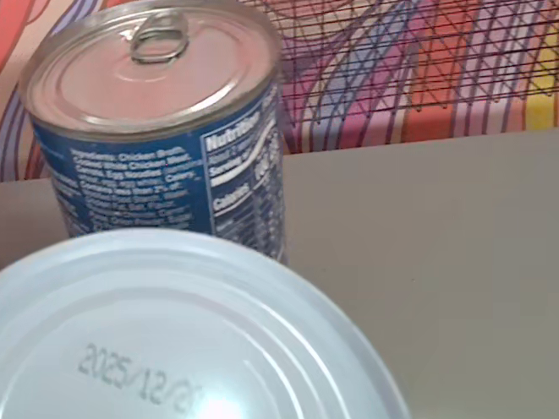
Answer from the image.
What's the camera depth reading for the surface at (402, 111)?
~55.0 centimetres
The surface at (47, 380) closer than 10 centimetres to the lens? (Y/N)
Y
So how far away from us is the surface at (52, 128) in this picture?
~15.2 centimetres
